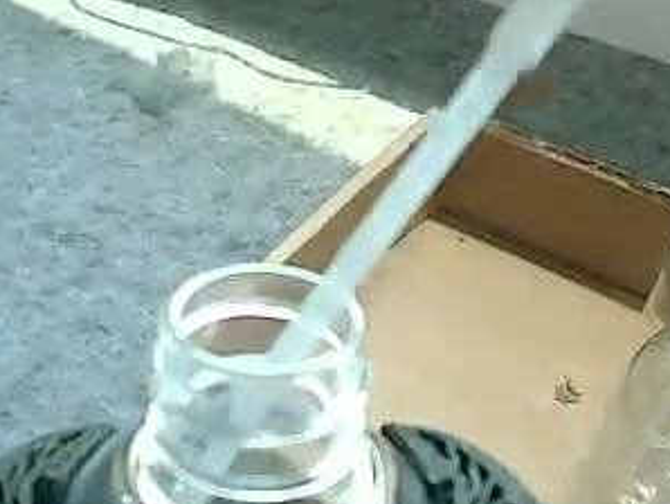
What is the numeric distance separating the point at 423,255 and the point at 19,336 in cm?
13.7

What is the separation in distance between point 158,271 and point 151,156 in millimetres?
66

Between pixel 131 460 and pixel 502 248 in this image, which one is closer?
pixel 131 460

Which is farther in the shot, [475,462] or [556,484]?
[556,484]

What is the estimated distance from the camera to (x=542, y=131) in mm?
422

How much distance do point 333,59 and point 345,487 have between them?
1.207 feet

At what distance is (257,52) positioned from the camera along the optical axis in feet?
1.481

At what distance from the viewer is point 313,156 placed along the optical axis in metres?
0.395

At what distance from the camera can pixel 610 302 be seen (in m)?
0.343

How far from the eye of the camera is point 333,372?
9.9 centimetres

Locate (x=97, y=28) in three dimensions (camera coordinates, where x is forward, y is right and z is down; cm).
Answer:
(45.6, -10.8, -10.2)

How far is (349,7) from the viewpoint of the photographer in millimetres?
491

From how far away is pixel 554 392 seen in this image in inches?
12.23

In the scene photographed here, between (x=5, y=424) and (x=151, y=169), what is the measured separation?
12.7 cm

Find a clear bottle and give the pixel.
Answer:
[246, 363]

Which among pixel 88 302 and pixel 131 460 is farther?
pixel 88 302

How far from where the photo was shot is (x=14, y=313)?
1.035ft

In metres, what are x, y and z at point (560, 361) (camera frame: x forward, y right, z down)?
(0.321, 0.071, 0.034)
